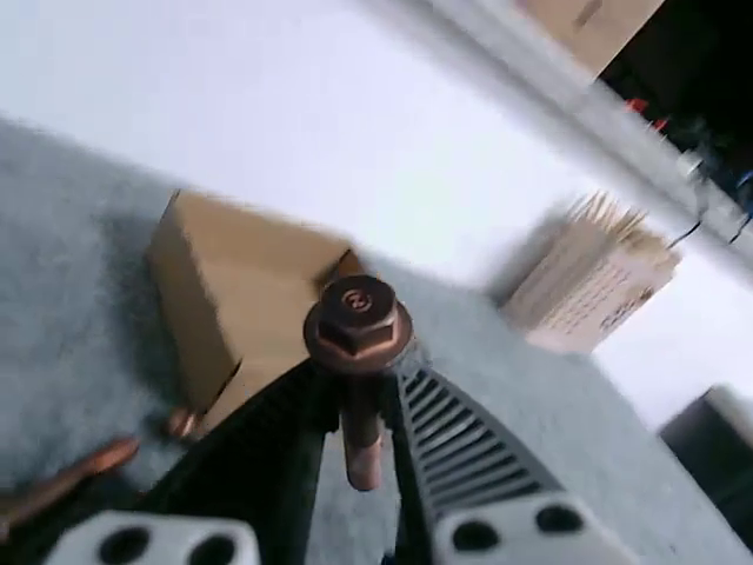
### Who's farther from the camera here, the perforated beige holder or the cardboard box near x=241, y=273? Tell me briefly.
Looks like the perforated beige holder.

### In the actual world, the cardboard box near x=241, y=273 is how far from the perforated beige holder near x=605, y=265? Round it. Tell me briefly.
~41 cm

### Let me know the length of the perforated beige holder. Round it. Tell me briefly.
Probably 20 cm.

